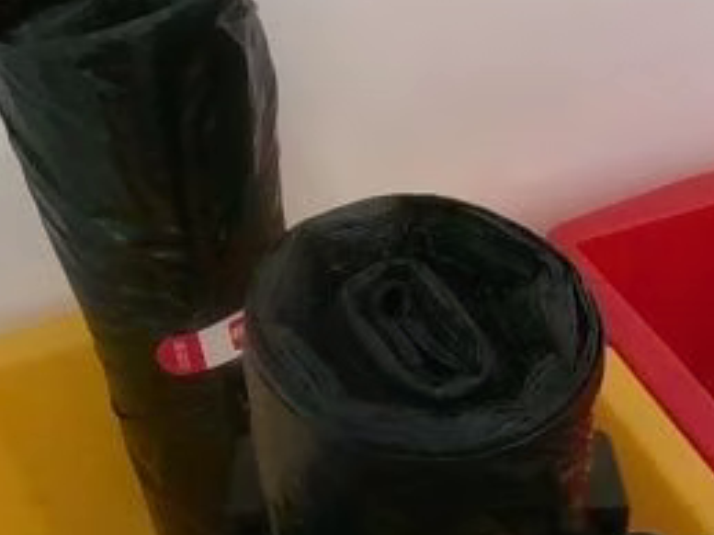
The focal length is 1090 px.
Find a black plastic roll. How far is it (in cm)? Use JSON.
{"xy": [425, 343], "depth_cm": 13.8}
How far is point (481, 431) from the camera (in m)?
0.129
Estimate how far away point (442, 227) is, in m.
0.146
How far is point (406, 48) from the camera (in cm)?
28.5
